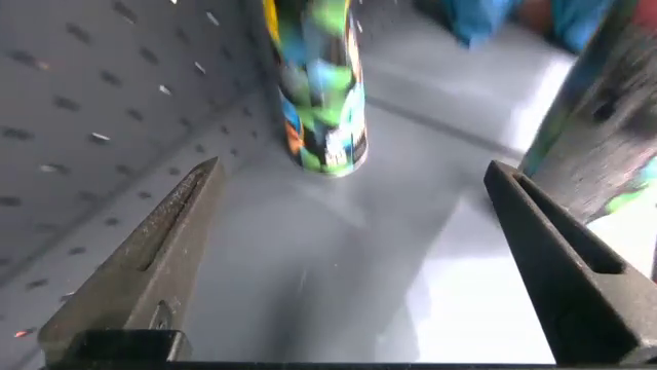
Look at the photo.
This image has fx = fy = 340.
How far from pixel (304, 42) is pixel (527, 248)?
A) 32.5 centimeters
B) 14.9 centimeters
B
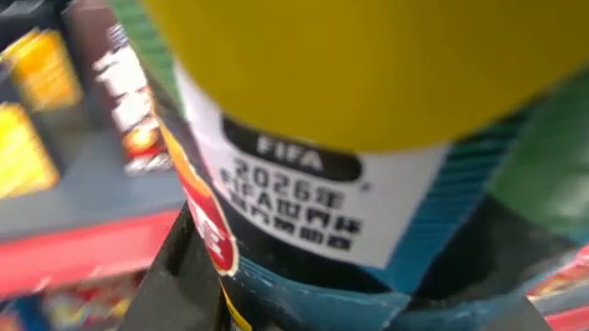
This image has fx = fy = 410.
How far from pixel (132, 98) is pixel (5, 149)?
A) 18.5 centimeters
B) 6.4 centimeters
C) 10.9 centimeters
C
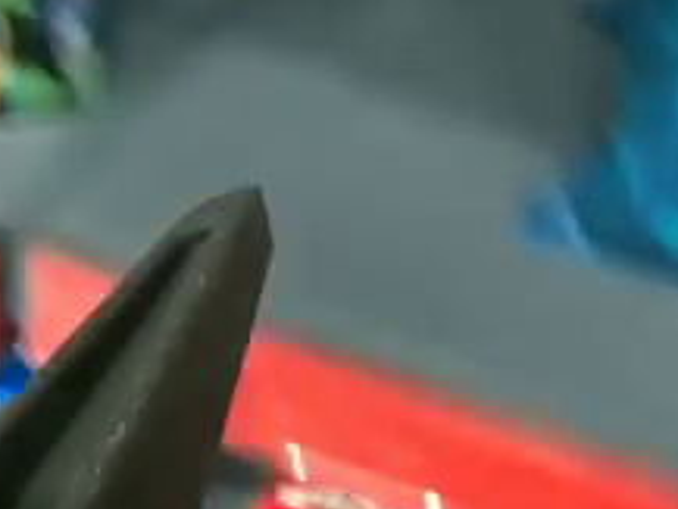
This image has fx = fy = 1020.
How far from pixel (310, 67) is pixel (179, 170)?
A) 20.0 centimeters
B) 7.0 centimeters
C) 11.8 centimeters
B
